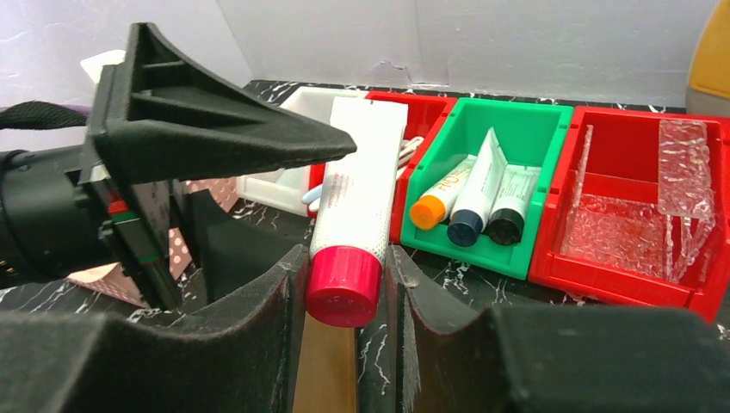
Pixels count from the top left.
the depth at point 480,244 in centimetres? around 32.7 centimetres
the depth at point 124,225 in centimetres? around 13.3 centimetres
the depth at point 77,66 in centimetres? around 54.2 centimetres
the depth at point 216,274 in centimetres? around 20.0 centimetres
